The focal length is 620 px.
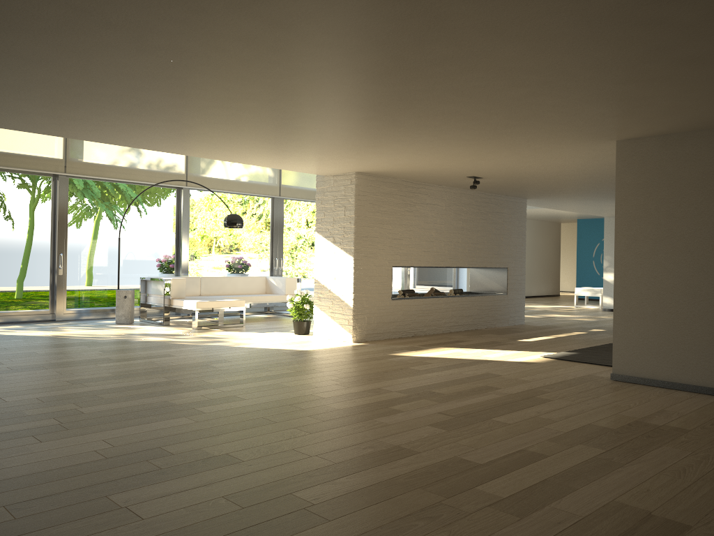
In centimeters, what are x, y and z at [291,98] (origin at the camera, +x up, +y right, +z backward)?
(102, -42, -393)

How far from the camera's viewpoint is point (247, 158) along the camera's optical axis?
20.6ft

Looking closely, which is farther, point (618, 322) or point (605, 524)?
point (618, 322)

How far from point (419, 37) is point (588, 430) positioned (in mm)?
2324

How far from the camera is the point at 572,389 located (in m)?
4.62

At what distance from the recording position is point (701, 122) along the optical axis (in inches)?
172

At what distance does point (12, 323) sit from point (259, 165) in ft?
14.4

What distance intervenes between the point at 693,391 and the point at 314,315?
13.8ft

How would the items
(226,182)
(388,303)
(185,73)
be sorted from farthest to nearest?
(226,182) > (388,303) > (185,73)

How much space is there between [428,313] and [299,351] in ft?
7.44

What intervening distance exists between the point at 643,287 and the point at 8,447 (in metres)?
4.42

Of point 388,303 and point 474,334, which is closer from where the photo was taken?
point 388,303

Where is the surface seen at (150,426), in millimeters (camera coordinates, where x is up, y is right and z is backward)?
(-916, -1132, -3398)

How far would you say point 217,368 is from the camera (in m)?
5.27

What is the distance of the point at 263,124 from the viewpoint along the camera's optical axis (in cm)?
469

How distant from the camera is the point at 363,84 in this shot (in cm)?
359

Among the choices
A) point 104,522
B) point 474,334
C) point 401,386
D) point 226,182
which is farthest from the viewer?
point 226,182

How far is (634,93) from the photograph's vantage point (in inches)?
145

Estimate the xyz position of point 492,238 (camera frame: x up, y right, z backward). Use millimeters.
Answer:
(316, 1977, -9014)

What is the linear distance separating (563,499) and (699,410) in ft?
6.98

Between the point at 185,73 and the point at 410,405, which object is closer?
the point at 185,73

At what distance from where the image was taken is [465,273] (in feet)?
50.2

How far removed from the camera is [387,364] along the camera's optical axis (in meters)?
5.60
